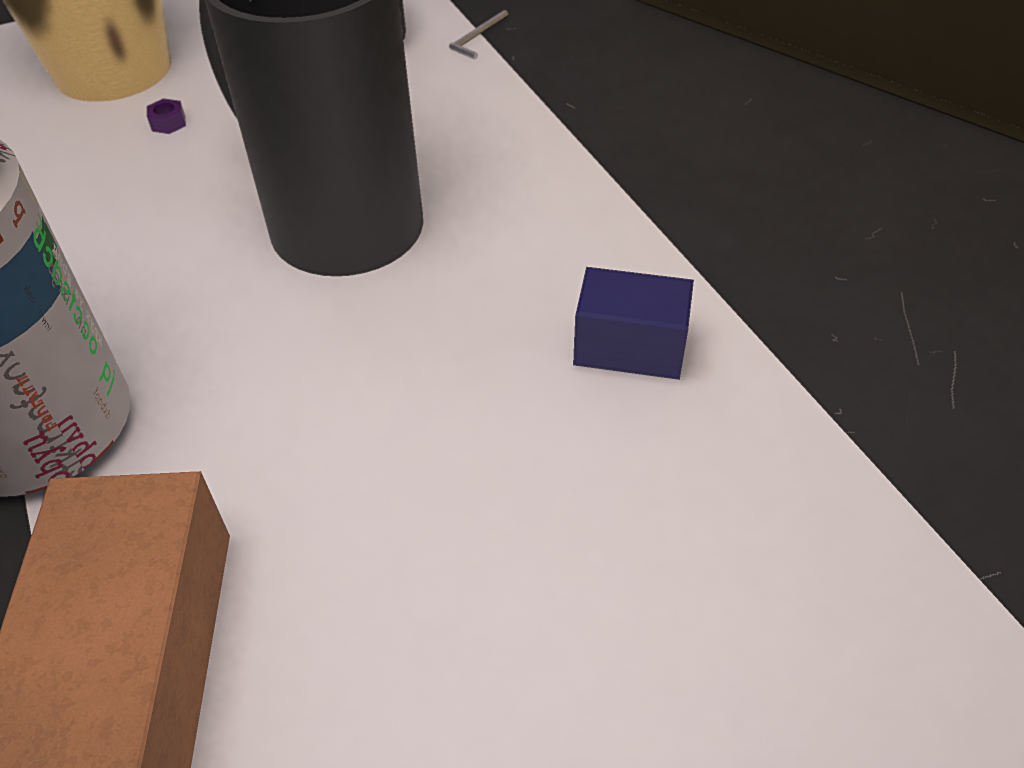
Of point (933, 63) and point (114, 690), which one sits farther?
point (933, 63)

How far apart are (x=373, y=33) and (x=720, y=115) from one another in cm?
20.0

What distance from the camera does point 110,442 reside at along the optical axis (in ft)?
1.066

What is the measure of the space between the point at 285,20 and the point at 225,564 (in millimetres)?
174

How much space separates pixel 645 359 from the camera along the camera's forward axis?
34.2 cm

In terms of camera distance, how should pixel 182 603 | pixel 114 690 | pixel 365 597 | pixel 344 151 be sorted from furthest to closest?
pixel 344 151, pixel 365 597, pixel 182 603, pixel 114 690

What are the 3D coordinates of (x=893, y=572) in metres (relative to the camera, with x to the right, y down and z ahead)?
(0.118, 0.058, 0.295)

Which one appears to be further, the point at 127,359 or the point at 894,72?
the point at 894,72

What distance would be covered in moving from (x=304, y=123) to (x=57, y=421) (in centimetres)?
12.9

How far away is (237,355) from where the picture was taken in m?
0.361

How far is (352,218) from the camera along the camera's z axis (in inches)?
14.47

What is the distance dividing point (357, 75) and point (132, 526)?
16.6 cm

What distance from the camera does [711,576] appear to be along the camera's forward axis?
0.969 ft

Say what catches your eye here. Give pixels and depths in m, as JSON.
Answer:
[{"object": "nut", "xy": [166, 116], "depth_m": 0.451}, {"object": "mug", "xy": [322, 125], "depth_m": 0.335}]

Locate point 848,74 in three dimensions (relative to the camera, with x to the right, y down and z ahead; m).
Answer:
(0.166, -0.153, 0.473)

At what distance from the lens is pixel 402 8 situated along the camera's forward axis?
19.36 inches

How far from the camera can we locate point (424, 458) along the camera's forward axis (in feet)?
1.074

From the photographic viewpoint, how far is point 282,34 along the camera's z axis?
309mm
